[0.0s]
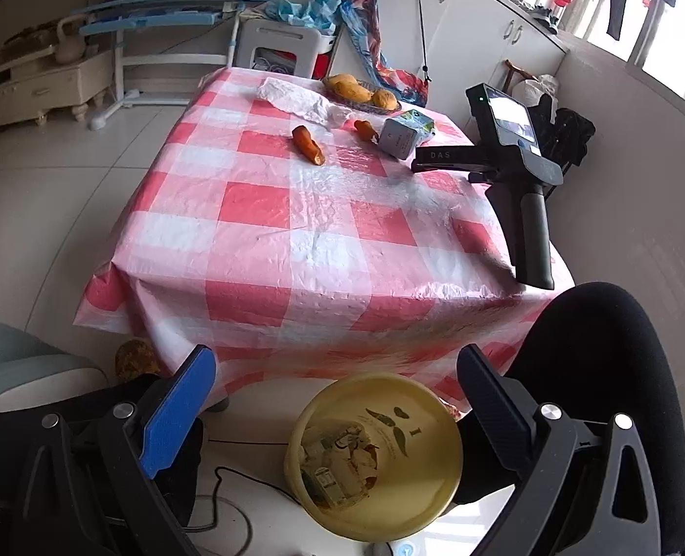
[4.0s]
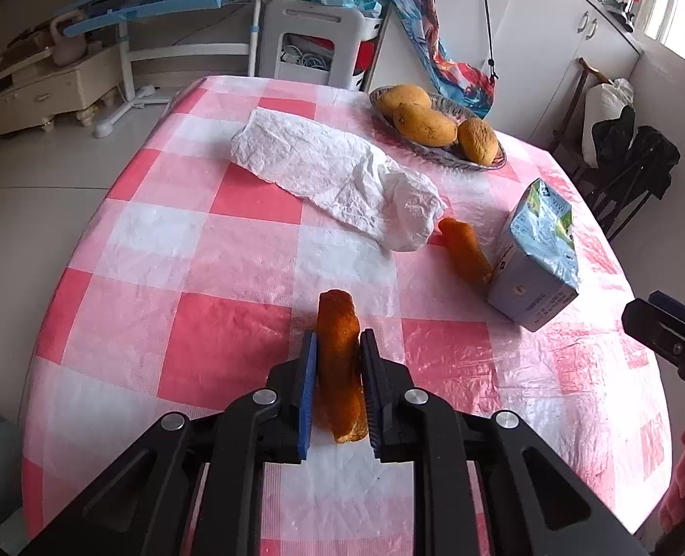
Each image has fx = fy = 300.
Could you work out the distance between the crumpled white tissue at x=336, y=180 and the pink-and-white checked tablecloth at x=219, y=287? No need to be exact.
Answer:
10 cm
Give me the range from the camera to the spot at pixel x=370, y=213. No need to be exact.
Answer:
19 cm
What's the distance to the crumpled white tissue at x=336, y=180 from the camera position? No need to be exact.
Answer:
19 cm
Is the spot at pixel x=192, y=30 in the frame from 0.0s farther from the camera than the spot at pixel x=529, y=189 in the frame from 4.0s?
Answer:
yes
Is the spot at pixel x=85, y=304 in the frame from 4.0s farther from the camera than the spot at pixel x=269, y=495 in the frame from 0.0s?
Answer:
no
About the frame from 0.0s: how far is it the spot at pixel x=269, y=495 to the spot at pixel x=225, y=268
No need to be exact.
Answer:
46 cm
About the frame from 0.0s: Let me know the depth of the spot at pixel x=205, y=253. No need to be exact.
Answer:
18 cm
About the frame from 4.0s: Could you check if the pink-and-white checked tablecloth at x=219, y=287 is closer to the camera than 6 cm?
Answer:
no
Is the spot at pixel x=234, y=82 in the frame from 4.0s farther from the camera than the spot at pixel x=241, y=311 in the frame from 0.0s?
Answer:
yes
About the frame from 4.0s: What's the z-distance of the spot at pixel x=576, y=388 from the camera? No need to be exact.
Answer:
15 cm
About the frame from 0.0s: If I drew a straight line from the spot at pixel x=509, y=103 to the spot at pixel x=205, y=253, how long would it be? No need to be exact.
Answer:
34 cm
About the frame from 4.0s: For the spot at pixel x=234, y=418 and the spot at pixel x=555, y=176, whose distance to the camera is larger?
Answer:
the spot at pixel x=555, y=176
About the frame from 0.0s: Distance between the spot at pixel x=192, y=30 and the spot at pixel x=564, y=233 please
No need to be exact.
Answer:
210 cm
